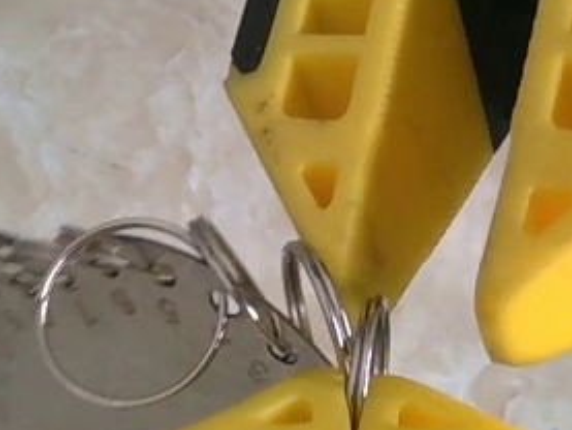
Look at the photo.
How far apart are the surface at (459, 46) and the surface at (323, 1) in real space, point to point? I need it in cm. Just about 2.7 centimeters.
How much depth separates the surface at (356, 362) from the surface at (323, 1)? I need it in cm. 2.2 centimeters more distance.
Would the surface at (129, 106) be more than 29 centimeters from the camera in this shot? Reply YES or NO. YES
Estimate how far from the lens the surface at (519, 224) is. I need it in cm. Roughly 8.6 centimeters.
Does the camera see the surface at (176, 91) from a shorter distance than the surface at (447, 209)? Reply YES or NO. NO
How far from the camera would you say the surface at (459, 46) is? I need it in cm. I'd say 13.0 centimeters.
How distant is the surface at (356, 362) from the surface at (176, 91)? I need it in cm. roughly 41.8 centimeters
